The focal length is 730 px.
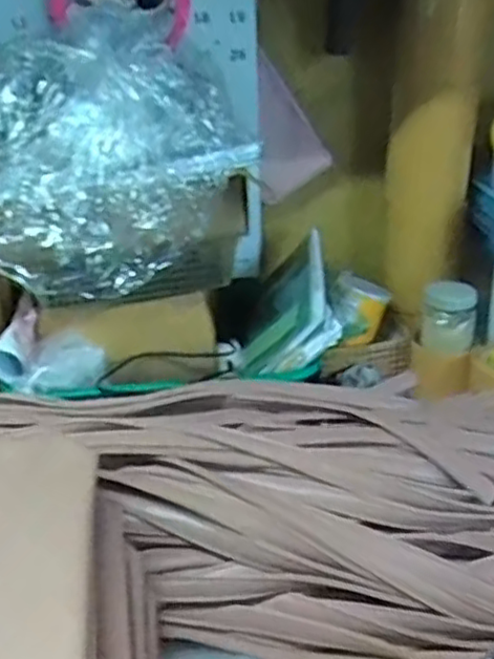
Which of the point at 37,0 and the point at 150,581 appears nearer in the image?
the point at 150,581

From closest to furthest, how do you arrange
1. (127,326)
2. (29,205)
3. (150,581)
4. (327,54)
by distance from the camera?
(150,581) < (29,205) < (127,326) < (327,54)

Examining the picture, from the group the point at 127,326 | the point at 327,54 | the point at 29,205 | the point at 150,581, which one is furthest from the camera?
the point at 327,54

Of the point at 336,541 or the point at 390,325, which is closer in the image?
the point at 336,541

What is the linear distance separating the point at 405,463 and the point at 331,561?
110mm

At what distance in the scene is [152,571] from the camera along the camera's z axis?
55.7 cm

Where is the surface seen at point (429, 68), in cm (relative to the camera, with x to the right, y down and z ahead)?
(21.1, -30.2, 83.5)

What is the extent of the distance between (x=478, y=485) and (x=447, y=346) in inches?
11.82

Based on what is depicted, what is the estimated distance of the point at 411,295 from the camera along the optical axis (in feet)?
3.47

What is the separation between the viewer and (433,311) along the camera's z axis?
86.6 cm

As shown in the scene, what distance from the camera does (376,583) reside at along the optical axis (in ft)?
1.81

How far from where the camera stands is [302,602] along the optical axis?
21.73 inches

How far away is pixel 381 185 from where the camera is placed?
3.145 ft

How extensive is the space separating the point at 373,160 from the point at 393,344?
0.855 ft

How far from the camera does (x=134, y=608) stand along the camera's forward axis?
0.47 meters

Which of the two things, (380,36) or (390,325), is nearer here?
(380,36)

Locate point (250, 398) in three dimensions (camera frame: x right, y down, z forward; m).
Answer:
(0.003, 0.065, 0.695)

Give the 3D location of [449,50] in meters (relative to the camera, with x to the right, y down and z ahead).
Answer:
(0.228, -0.313, 0.810)

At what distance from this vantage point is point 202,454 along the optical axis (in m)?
0.59

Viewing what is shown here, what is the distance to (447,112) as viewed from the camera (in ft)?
2.77

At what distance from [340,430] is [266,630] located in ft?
0.56

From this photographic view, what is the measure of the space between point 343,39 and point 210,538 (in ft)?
2.05

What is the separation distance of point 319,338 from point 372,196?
0.28 meters
